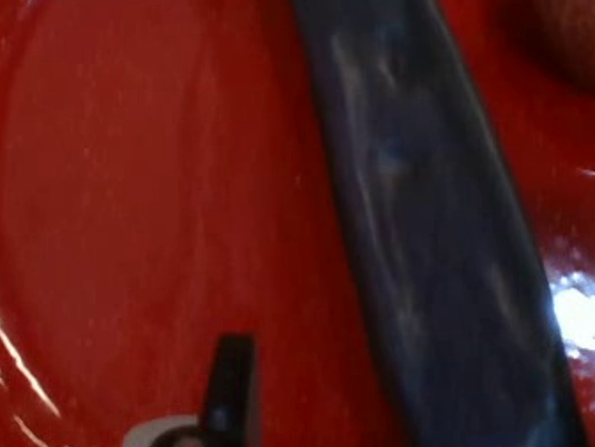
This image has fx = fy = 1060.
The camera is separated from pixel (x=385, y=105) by 0.223 meters.
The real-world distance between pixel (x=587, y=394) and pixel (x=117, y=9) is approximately 0.148 meters.
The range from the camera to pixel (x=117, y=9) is 0.273 meters.
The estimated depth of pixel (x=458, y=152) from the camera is 0.218 meters.
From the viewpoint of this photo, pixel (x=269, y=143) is 0.261 meters away.
